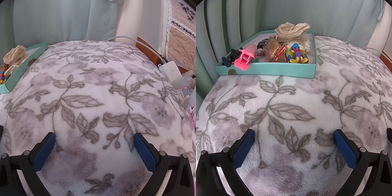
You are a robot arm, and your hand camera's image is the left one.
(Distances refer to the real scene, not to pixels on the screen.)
Input: I'm wondering how far point (31, 73) is from point (41, 101). Write numbers in words.
Output: five inches
Input: Can you tell if point (167, 130) is closer to the camera than point (41, 101)?
Output: yes
Input: Assess if point (121, 142) is at a larger distance from the camera than point (31, 73).
Output: no
Input: What depth does the camera see point (102, 137) at? Write numbers in words.
Output: four inches
Input: How far is point (121, 142) from point (131, 109)? Write numbers in words.
Output: two inches
Input: What is the distance between the camera and point (50, 111)? Write numbers in words.
Output: five inches
Input: Point (50, 111) and point (167, 130): distance? Write numbers in words.
Output: seven inches
